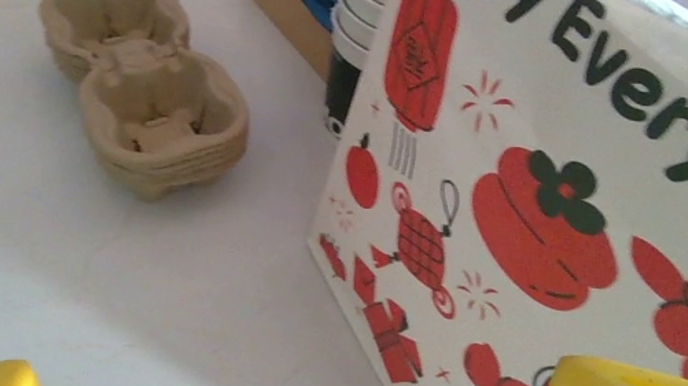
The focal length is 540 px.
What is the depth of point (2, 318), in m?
0.326
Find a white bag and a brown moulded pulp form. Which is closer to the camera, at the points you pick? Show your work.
White bag: at (521, 210), depth ≈ 19.4 cm
Brown moulded pulp form: at (164, 110), depth ≈ 41.2 cm
Compare the depths: 19.4 < 41.2
Closer: white bag
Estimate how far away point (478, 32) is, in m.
0.195
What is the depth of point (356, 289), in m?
0.329
